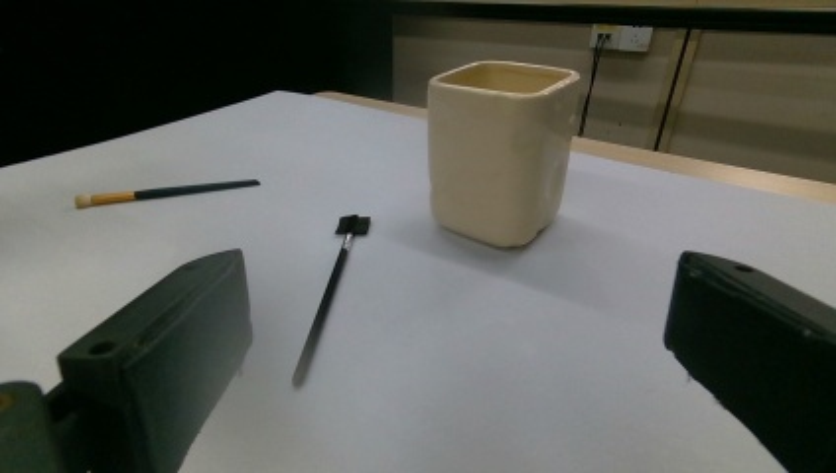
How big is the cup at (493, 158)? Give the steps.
Real size ≈ 13.4 cm
Opposite edges: (482, 241), (508, 61)
Apparent size = sqrt((508 - 482)^2 + (241 - 61)^2) = 182 px
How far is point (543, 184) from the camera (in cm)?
28.0
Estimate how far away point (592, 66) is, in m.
1.372
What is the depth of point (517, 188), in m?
0.270
